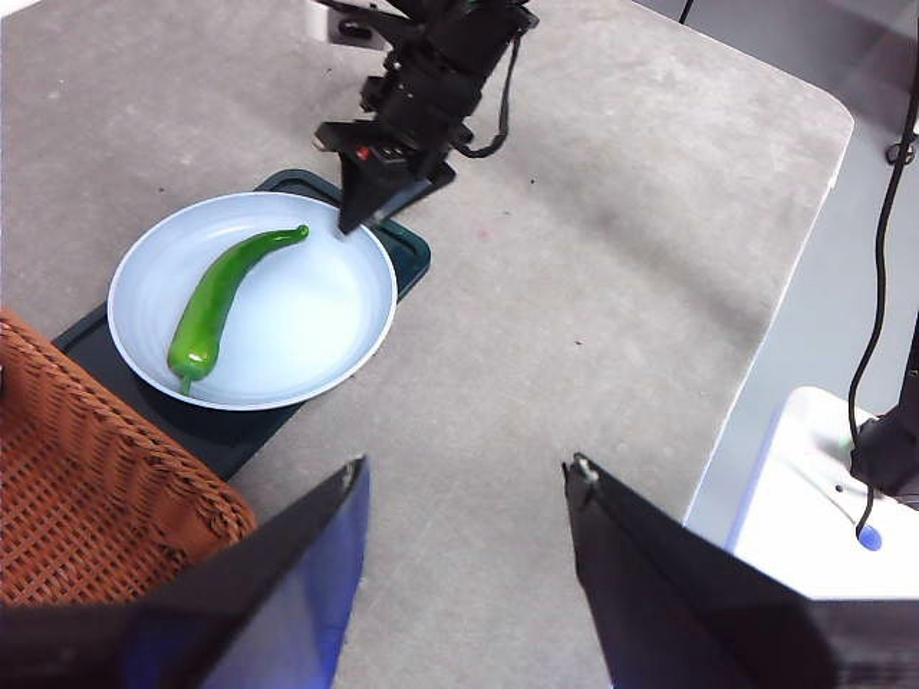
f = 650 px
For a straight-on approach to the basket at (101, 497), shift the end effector 0.223 m to the left and 0.154 m down.
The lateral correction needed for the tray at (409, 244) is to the left.
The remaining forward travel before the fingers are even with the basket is 0.225 m.
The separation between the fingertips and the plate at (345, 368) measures 0.342 m.
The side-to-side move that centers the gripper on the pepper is 0.176 m to the left.
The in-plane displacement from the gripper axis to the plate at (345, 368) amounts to 0.089 m to the left and 0.105 m down.
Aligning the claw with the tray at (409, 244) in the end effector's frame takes 0.051 m to the left and 0.041 m down.
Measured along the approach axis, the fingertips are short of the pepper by 0.336 m.
